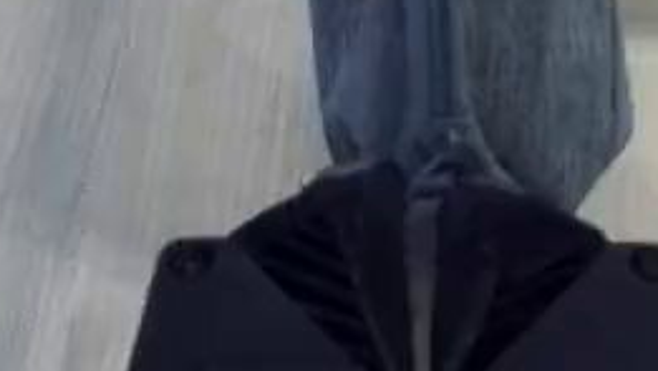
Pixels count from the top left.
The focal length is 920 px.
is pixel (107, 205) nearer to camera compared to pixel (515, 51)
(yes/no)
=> no
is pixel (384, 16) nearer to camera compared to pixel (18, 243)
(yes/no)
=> yes
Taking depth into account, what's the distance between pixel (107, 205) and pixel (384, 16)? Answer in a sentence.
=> The Euclidean distance from pixel (107, 205) to pixel (384, 16) measures 0.102 m.
